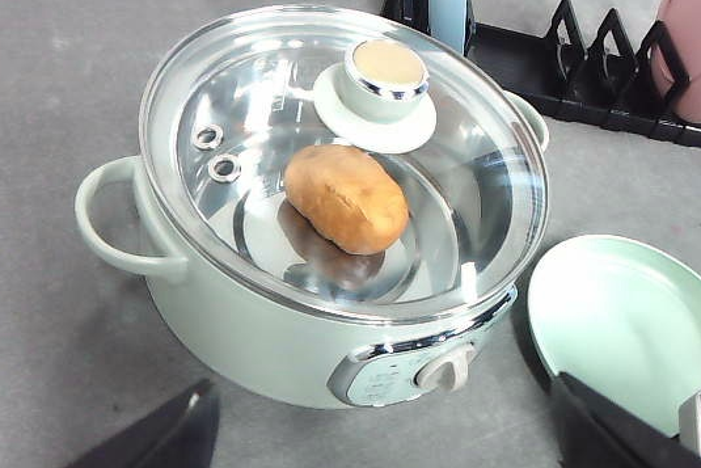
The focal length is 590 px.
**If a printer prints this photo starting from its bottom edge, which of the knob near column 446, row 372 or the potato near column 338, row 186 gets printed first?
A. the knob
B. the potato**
A

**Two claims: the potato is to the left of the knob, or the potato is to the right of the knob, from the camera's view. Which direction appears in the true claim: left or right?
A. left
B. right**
A

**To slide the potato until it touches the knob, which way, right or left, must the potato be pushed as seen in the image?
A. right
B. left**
A

